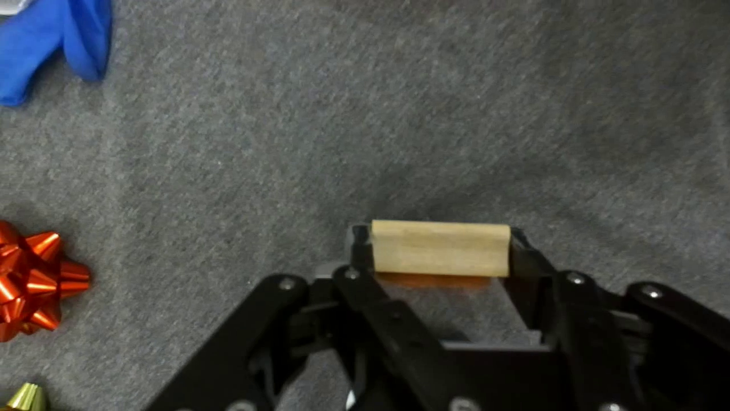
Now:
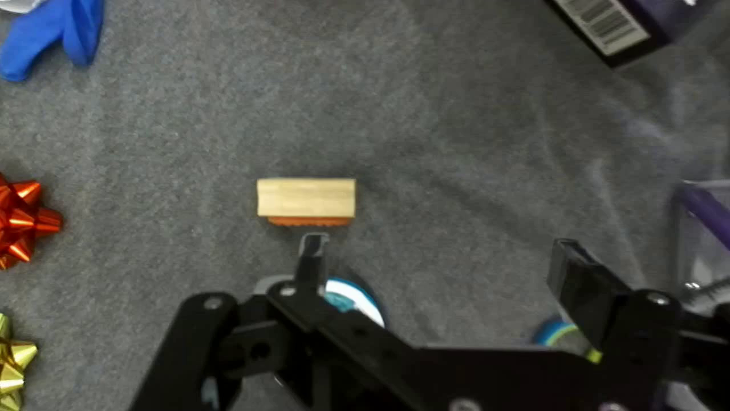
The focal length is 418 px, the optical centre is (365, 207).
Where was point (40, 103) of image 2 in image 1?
[47, 132]
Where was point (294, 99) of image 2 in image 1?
[370, 110]
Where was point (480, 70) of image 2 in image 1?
[632, 56]
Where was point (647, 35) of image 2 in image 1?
out of view
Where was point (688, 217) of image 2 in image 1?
out of view
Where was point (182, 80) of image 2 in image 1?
[221, 92]
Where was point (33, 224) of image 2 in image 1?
[56, 286]
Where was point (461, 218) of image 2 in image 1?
[597, 258]
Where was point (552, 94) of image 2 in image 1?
out of view
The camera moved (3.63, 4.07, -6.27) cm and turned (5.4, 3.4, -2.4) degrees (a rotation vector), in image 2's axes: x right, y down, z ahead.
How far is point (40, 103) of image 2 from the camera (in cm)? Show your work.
In image 1: (47, 132)
Lens distortion: small
Without the rotation = (47, 132) rotated by (-5.4, -3.4, 2.4) degrees = (14, 155)
Shift in y = 155 - 103 = 52 px
Pixels from centre = 155 - 207 = -52 px
Depth = (focal length · move down - pixels from centre · move ahead) / shift = (418 · 4.07 - (-52) · (-6.27)) / 52 = (1701.26 - 326.04) / 52 = 1375.22 / 52 = 26.4 cm
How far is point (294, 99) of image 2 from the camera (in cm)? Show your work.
In image 1: (370, 110)
Lens distortion: small
Without the rotation = (370, 110) rotated by (-5.4, -3.4, 2.4) degrees = (348, 150)
Shift in x = 348 - 294 = 54 px
Pixels from centre = 348 - 365 = -17 px
Depth = (focal length · move right - pixels from centre · move ahead) / shift = (418 · 3.63 - (-17) · (-6.27)) / 54 = (1517.34 - 106.59) / 54 = 1410.75 / 54 = 26.1 cm
